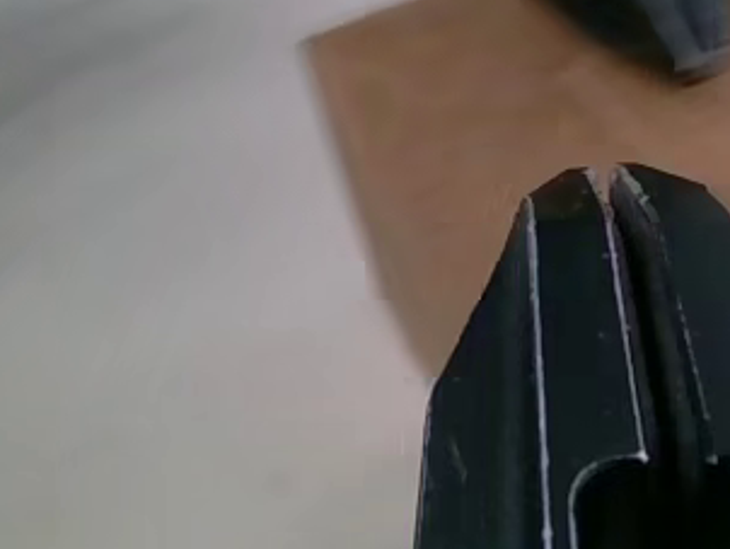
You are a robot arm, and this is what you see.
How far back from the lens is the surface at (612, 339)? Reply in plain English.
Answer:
The surface at (612, 339) sits about 66 mm away.
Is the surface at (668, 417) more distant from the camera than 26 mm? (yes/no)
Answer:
Yes
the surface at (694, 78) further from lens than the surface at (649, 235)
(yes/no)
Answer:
Yes
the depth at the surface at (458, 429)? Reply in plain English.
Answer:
Looks like 66 mm.
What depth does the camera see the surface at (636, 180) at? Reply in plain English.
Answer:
I'd estimate 82 mm.
